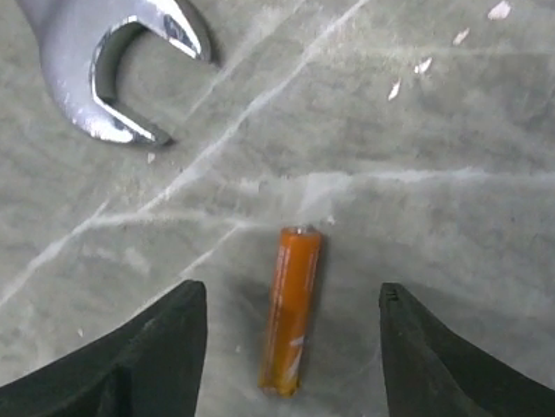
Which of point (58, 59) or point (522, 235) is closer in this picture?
point (522, 235)

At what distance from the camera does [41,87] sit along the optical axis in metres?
0.174

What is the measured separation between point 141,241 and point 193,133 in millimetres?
34

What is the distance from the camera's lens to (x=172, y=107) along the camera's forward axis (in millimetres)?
162

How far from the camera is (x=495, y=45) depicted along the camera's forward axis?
136 millimetres

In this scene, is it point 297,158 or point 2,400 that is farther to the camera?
point 297,158

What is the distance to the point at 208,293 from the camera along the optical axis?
0.167m

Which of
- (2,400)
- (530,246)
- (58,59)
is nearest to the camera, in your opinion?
(2,400)

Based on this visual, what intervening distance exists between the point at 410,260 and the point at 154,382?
0.075m

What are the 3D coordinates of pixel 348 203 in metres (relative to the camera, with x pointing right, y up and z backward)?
(0.018, 0.001, -0.152)

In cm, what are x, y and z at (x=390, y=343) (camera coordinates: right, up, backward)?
(2.3, -2.7, -11.9)

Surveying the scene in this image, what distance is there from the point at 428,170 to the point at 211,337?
75 millimetres

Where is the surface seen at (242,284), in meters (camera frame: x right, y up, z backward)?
(-0.009, -0.021, -0.164)

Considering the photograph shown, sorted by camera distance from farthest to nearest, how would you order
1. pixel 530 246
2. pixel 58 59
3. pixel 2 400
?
pixel 58 59 → pixel 530 246 → pixel 2 400

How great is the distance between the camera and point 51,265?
182 millimetres

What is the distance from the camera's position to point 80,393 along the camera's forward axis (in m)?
0.080

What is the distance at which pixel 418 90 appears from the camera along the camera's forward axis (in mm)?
143

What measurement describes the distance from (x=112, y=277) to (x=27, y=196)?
3.5 centimetres

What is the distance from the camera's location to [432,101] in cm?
14.2

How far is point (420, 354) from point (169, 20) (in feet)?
0.335

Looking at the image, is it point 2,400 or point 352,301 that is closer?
point 2,400

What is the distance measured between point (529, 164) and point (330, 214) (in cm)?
4.9

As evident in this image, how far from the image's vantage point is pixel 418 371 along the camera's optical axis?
89 millimetres
